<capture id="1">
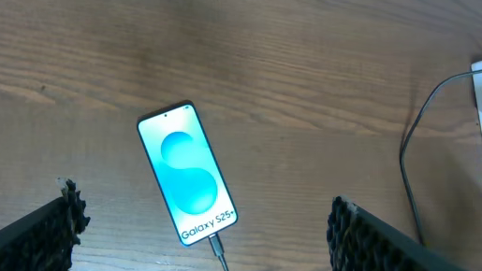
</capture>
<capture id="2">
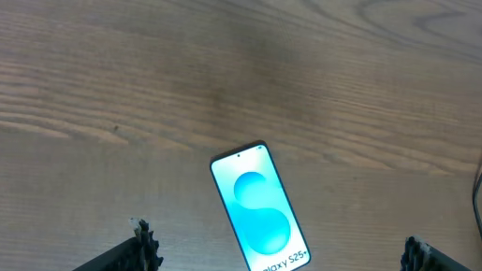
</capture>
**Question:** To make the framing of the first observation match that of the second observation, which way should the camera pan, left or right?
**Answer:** Left

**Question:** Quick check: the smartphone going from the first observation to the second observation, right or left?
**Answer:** Right

